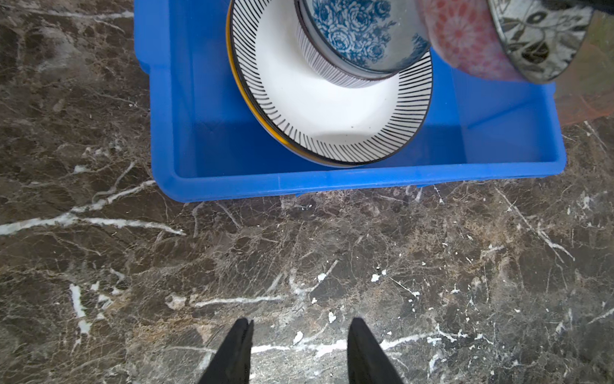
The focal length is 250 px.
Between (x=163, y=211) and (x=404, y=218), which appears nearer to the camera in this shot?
(x=163, y=211)

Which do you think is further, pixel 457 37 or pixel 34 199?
pixel 34 199

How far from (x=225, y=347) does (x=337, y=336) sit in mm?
214

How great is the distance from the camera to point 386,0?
22.5 cm

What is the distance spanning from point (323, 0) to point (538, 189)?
399mm

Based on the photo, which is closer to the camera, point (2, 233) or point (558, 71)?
point (558, 71)

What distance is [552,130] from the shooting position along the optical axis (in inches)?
10.05

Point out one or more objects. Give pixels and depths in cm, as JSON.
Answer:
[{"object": "yellow-edged plate", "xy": [232, 64], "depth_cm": 20.0}, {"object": "blue floral bowl", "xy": [354, 21], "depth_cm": 23.1}, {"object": "striped-rim plate", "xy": [331, 122], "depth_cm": 25.0}, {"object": "blue plastic bin", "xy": [331, 184], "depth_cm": 17.2}]

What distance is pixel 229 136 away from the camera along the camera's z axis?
0.810ft

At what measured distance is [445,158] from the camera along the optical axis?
0.328m

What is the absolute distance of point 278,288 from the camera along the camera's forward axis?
0.249 metres

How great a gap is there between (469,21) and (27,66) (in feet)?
1.061

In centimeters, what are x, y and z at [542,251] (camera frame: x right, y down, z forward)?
(33.6, 7.9, 37.0)

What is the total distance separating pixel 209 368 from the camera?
2.72 inches

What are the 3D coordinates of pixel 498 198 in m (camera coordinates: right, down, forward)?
(0.265, 0.009, 0.357)

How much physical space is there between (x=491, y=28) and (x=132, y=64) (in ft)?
0.908

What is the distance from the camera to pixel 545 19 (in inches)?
5.92

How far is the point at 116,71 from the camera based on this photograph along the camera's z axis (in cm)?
22.7
